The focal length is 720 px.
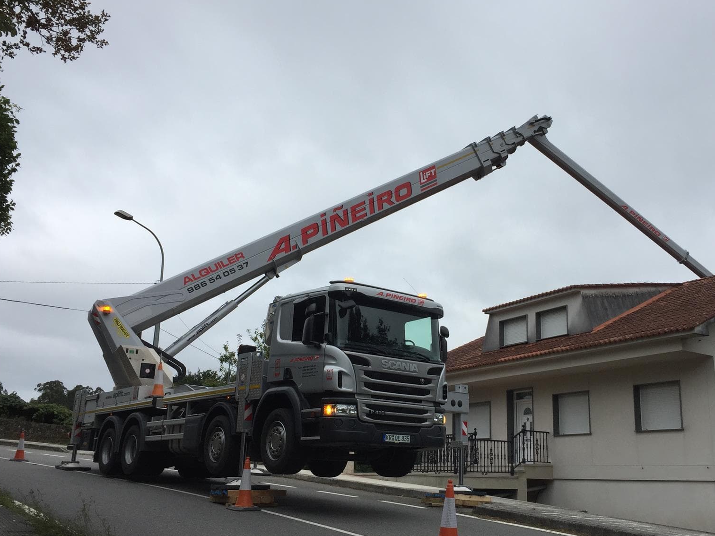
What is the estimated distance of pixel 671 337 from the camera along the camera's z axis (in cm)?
1531

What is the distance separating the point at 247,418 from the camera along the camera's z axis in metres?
11.8

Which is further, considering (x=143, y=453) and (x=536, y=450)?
(x=536, y=450)

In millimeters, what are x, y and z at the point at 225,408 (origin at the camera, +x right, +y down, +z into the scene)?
(-2275, 2422, 12467)

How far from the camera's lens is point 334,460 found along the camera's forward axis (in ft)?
37.1

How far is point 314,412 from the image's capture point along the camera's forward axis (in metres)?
10.5

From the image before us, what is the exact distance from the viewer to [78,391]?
59.7 feet

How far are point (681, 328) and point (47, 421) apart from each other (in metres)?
32.9

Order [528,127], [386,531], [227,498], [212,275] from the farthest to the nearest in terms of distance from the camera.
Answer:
[528,127]
[212,275]
[227,498]
[386,531]

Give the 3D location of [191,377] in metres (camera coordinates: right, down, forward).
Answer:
(-9.86, 6.55, 43.15)

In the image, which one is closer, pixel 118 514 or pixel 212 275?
pixel 118 514

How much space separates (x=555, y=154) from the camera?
1813 cm

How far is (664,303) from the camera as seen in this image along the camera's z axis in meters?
19.4

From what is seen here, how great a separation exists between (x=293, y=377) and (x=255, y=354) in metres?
1.22

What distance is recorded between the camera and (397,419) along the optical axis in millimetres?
10804

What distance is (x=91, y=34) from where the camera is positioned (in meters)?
9.19

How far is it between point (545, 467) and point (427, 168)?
8.86 metres

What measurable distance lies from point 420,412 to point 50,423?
104ft

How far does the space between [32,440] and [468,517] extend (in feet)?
98.0

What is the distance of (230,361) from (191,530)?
31.3m

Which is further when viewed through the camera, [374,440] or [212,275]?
[212,275]

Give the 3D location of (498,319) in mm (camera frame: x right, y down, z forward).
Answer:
(4585, 1672, 23190)

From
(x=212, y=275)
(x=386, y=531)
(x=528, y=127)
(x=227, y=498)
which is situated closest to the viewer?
(x=386, y=531)
